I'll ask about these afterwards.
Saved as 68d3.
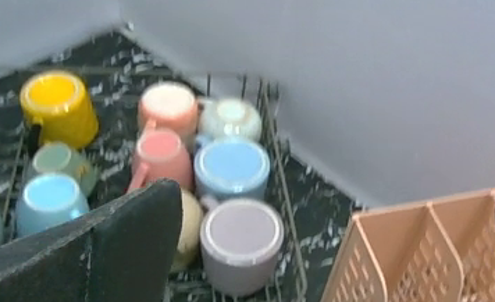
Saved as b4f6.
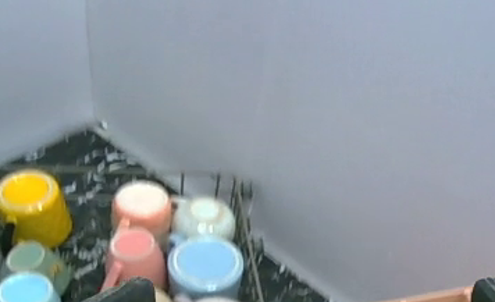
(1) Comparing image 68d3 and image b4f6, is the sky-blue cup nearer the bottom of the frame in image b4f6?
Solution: yes
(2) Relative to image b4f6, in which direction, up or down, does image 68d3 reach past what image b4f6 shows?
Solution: down
